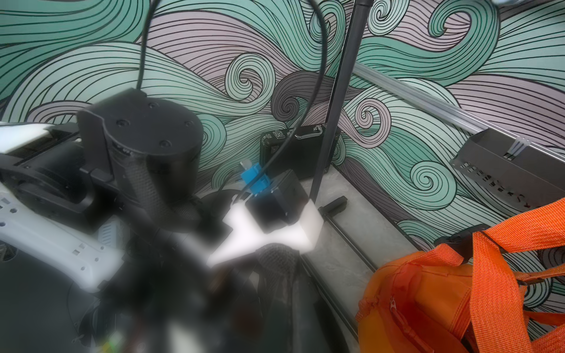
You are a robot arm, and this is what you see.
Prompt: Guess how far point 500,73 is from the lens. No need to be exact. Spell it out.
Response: Forty-four centimetres

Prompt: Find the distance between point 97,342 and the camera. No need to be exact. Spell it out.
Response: Thirty-nine centimetres

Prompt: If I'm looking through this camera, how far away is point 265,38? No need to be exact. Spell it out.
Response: Fifty-seven centimetres

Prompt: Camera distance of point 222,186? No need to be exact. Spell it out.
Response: Seventy-seven centimetres

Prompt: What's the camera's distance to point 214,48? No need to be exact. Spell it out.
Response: Fifty-one centimetres

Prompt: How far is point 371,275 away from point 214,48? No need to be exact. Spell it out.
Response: Seventy-three centimetres

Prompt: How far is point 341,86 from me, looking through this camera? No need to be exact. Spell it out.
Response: Thirty-eight centimetres

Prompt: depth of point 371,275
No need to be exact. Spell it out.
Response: Fifty-seven centimetres

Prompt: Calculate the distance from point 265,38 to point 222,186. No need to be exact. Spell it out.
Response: Forty-nine centimetres

